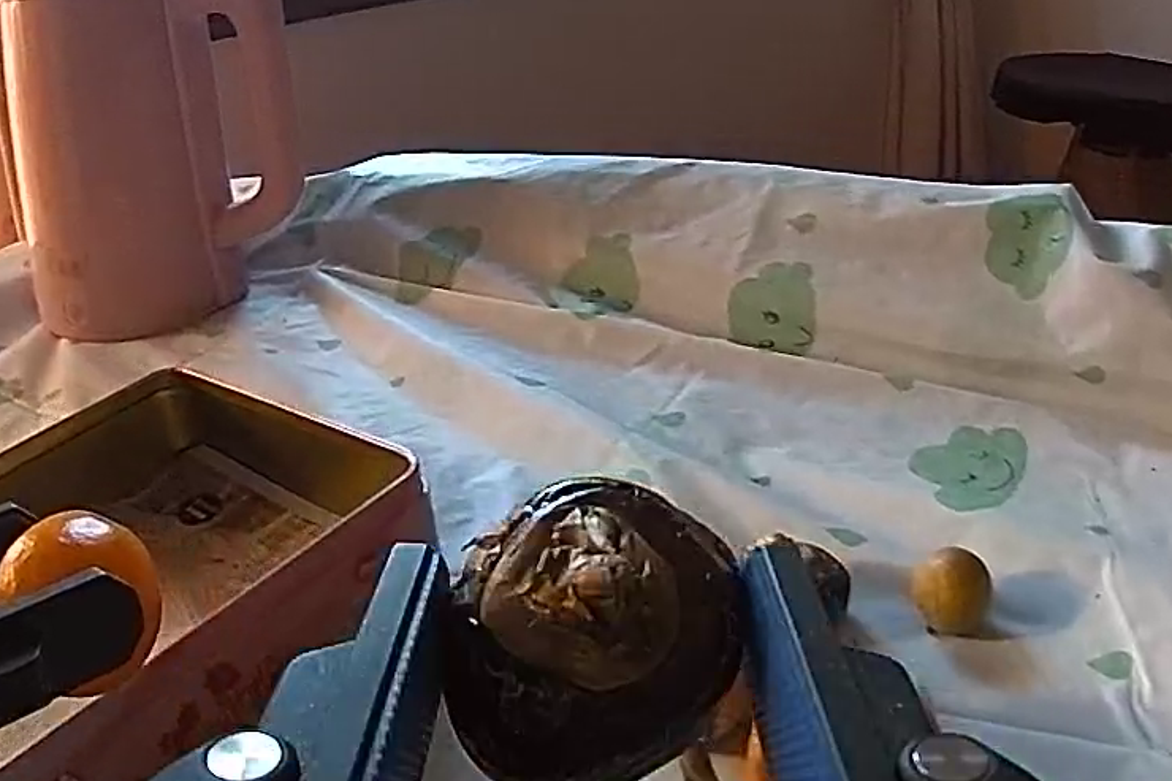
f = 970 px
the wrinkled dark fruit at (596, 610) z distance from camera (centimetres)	10.3
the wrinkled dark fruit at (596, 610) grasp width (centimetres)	3.4
